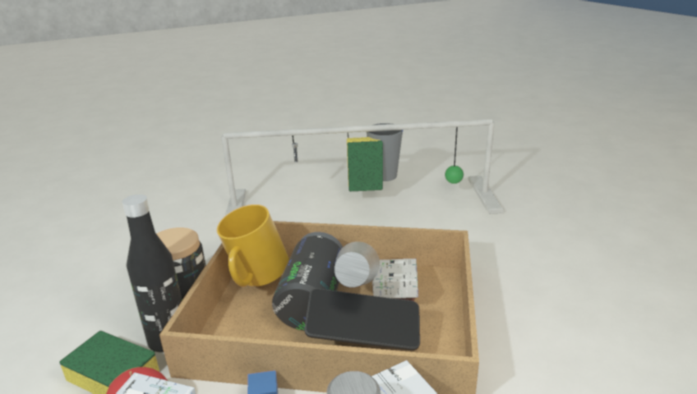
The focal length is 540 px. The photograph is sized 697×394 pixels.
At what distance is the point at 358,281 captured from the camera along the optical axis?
715 mm

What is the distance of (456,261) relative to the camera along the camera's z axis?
2.997 ft

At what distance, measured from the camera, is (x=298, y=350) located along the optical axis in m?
0.663

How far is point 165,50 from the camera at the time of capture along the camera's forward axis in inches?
102.45

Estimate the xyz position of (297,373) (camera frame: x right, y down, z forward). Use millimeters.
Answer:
(-64, 224, 682)

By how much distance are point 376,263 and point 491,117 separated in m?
0.971

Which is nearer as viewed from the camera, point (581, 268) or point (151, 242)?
point (151, 242)

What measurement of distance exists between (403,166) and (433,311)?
549mm

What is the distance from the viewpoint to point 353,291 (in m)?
0.871

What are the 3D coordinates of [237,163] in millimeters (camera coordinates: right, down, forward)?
(-281, -84, 1355)

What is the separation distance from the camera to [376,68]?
7.096 ft

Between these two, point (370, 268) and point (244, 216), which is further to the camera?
point (244, 216)

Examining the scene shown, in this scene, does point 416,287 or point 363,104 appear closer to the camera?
point 416,287

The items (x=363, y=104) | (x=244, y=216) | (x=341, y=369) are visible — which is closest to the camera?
(x=341, y=369)

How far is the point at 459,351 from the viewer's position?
0.744 m

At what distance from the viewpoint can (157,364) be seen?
2.377ft

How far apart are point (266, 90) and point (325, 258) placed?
48.76 inches

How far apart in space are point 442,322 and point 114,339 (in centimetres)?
46.7

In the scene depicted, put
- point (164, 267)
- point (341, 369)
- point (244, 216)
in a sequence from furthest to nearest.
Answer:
point (244, 216) → point (164, 267) → point (341, 369)

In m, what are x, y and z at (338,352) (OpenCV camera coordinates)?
(-0.013, 0.190, 0.655)

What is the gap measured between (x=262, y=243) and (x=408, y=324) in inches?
9.72

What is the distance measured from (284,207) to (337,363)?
0.526 metres

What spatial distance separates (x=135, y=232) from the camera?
69.0 centimetres
